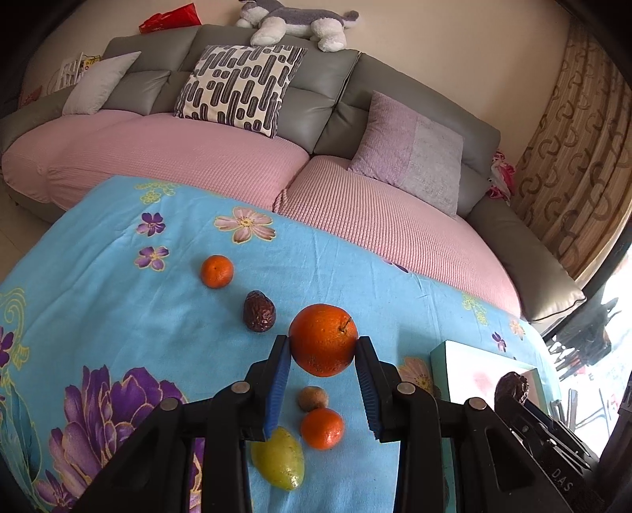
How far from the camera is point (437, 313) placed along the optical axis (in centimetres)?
34.4

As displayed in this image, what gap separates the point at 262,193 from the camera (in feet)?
1.476

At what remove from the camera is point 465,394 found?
248mm

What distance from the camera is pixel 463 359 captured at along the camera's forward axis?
0.285m

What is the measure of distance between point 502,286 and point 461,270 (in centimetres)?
18.9

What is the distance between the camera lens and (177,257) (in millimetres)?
242

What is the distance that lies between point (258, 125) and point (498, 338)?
33.07 inches

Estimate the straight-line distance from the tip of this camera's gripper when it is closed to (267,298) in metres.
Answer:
0.109

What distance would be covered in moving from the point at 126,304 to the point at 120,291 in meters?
0.018

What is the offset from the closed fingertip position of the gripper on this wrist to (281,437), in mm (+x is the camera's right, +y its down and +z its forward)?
(-27, 75, 11)

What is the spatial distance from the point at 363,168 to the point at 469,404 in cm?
71.0

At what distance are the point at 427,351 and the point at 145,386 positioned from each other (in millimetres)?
315

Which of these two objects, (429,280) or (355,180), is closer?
(429,280)

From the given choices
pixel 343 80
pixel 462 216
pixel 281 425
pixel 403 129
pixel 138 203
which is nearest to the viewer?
pixel 281 425

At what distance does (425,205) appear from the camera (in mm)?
677

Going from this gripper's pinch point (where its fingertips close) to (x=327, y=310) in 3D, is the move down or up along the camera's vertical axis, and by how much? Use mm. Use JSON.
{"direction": "up", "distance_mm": 19}

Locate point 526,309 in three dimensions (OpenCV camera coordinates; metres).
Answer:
(0.619, 0.093, 0.527)

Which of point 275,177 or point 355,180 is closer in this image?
point 275,177

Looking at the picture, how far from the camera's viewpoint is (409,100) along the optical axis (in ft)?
2.376

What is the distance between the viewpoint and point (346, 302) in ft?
0.962

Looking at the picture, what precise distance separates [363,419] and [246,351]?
127 mm

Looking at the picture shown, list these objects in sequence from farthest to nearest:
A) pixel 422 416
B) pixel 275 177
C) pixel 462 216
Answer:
pixel 462 216, pixel 275 177, pixel 422 416

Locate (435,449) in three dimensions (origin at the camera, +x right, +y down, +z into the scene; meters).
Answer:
(0.030, 0.044, 0.046)

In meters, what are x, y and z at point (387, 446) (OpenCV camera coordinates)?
(0.063, 0.158, 0.181)

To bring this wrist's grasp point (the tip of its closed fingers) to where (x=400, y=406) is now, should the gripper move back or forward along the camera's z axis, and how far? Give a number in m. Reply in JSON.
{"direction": "back", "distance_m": 0.062}

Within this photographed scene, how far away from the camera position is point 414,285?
37.0 cm

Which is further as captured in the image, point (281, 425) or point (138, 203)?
point (138, 203)
